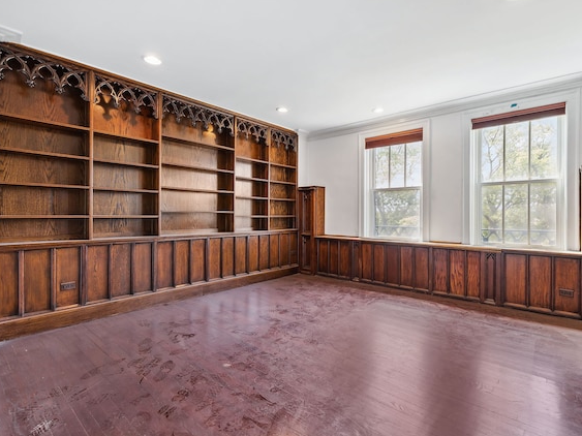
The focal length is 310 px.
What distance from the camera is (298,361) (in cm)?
239

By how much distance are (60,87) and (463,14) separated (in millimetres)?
3825

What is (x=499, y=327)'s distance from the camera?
3099 millimetres

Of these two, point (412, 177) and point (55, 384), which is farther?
point (412, 177)

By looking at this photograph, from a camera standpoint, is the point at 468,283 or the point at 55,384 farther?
the point at 468,283

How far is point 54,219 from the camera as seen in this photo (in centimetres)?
340

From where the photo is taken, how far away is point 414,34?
8.59 ft

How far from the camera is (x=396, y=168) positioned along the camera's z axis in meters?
5.02

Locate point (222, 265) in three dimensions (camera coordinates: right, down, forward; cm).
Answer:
(-104, 72, 473)

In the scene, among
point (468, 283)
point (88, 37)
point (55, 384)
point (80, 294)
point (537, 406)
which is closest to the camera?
point (537, 406)

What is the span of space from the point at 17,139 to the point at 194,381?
9.99 ft

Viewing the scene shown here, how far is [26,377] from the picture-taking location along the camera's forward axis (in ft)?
7.23

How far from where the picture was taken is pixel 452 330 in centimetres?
302

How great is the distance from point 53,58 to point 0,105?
0.68m

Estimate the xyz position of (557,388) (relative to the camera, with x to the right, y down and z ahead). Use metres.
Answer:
(1.75, 1.12, 1.94)

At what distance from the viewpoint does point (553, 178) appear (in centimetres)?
362

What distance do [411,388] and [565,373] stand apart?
1.20 m

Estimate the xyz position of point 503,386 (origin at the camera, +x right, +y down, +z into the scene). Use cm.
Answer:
(142, 112, 198)

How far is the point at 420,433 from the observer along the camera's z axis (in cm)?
157

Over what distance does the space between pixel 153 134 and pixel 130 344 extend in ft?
8.66

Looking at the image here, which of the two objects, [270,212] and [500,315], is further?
[270,212]

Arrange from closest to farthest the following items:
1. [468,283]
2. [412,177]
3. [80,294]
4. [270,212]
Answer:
[80,294] < [468,283] < [412,177] < [270,212]

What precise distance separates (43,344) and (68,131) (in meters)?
2.23
